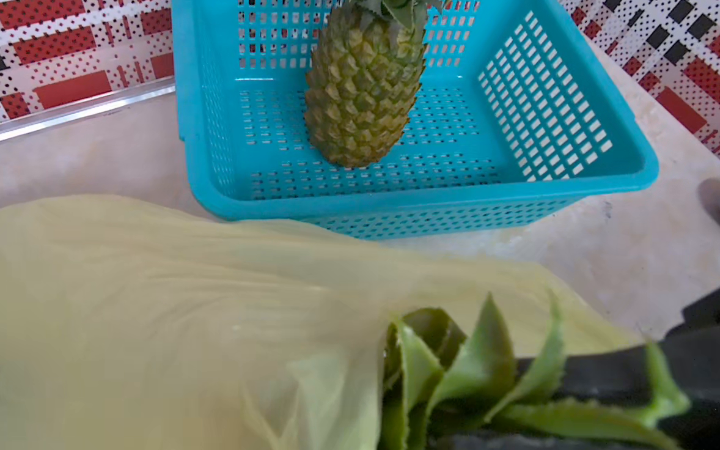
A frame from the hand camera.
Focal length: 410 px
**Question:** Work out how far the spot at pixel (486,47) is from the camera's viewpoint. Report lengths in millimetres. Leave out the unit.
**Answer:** 503

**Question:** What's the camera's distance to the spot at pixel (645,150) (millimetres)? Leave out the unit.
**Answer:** 362

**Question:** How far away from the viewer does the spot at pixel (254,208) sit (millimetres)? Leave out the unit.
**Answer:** 241

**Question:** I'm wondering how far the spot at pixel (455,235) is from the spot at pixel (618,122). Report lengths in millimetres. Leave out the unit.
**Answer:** 152

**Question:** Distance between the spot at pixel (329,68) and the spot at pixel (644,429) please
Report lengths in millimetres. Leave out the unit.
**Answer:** 303

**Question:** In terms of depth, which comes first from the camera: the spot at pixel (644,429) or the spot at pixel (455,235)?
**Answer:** spot at pixel (644,429)

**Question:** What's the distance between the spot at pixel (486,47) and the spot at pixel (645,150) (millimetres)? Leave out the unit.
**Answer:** 208

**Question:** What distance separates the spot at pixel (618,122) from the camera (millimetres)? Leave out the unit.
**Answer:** 380

